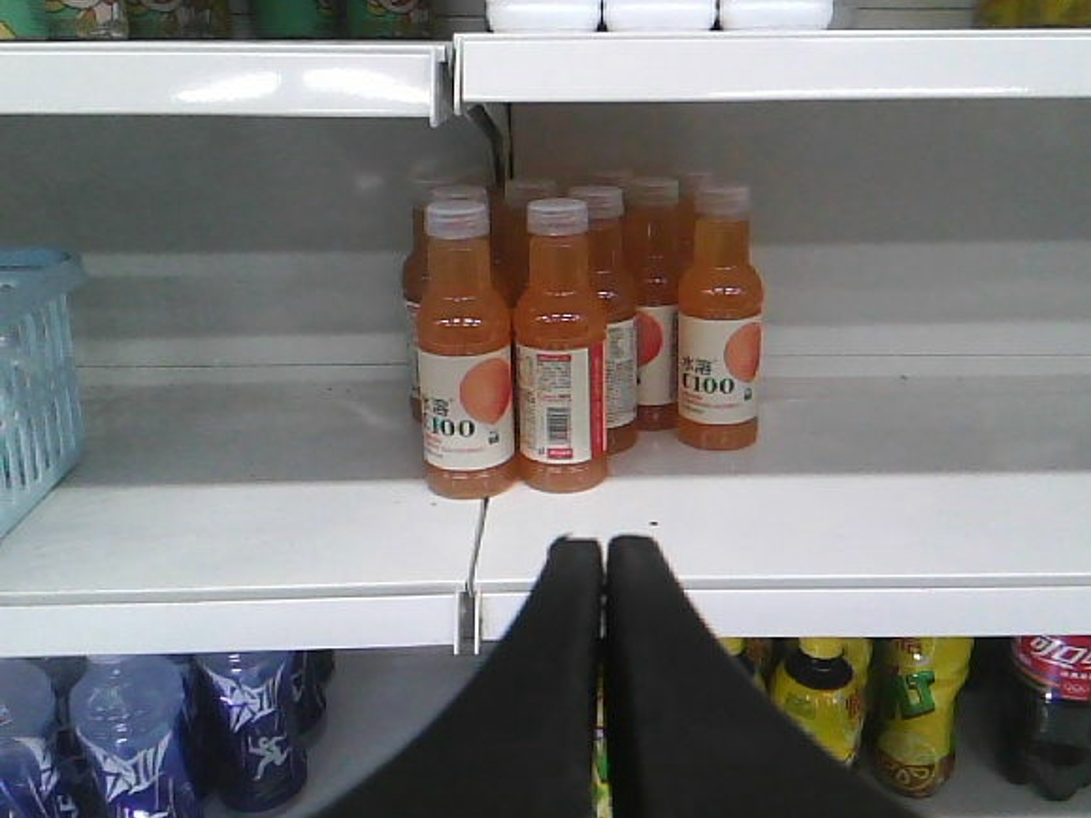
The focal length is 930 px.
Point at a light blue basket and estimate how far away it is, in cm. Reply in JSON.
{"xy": [40, 387], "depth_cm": 61.9}
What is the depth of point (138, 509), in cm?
62.7
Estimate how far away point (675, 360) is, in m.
0.734
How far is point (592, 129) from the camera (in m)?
0.805
